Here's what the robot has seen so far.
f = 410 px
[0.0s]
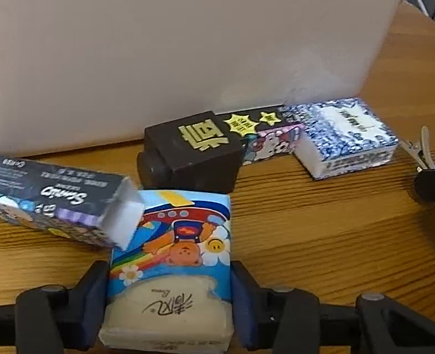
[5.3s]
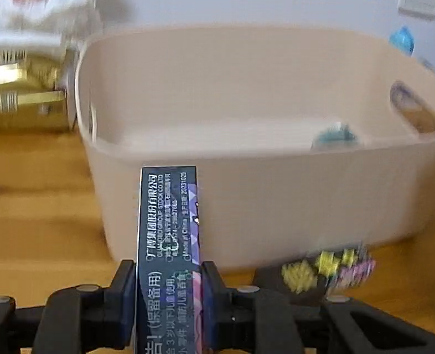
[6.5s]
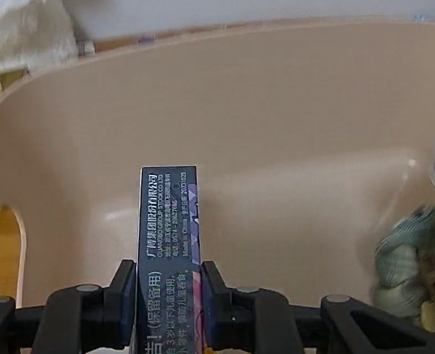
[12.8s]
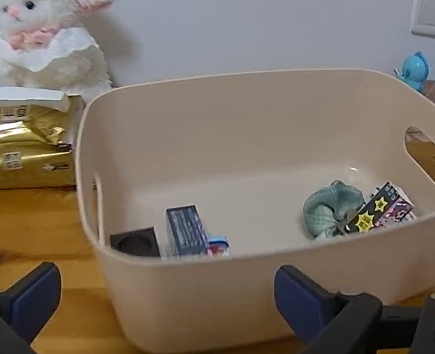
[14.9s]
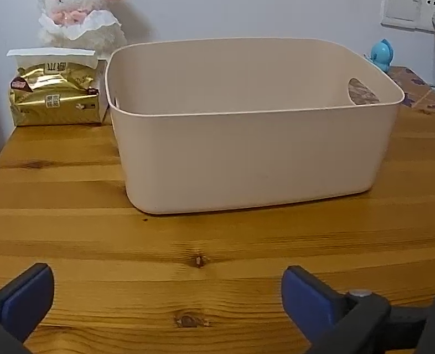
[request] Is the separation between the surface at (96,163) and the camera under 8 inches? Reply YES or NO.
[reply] NO
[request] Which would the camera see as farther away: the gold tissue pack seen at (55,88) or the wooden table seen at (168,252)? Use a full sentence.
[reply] From the camera's viewpoint, the farther of the gold tissue pack seen at (55,88) and the wooden table seen at (168,252) is the gold tissue pack.
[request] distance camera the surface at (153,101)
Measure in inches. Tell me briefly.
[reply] The camera depth at the surface at (153,101) is 20.6 inches.
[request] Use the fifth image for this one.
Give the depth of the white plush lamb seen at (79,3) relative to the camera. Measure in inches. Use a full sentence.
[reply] The camera sees the white plush lamb seen at (79,3) at a depth of 22.6 inches.
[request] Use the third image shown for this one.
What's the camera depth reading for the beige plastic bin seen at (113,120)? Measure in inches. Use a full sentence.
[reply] The distance from the camera to the beige plastic bin seen at (113,120) is 9.2 inches.
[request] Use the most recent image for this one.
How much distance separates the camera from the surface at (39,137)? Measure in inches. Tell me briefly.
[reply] The camera depth at the surface at (39,137) is 20.9 inches.
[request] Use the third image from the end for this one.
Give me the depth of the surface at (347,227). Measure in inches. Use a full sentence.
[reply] Measured from the camera, the surface at (347,227) is 10.5 inches away.
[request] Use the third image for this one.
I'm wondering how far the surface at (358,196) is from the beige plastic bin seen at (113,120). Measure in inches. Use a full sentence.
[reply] As the crow flies, the beige plastic bin seen at (113,120) to the surface at (358,196) is 6.9 inches.
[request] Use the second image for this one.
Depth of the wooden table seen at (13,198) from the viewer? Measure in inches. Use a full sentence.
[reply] The estimated depth of the wooden table seen at (13,198) from the camera is 13.4 inches.
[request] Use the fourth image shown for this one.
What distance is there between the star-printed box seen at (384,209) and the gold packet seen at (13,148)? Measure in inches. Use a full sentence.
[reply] The 3D distance between the star-printed box seen at (384,209) and the gold packet seen at (13,148) comes to 14.2 inches.
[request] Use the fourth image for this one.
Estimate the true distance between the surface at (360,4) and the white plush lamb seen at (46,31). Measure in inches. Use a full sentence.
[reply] A string stretched from the surface at (360,4) to the white plush lamb seen at (46,31) would measure 18.4 inches.
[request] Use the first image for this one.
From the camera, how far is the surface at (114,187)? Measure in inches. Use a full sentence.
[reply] The surface at (114,187) lies at roughly 6.1 inches from the camera.
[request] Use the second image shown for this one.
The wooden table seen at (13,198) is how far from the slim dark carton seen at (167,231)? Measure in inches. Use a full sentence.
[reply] A straight line from the slim dark carton seen at (167,231) to the wooden table seen at (13,198) would be 9.9 inches long.
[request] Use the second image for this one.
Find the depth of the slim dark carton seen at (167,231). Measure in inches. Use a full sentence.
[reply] The camera is separated from the slim dark carton seen at (167,231) by 5.9 inches.
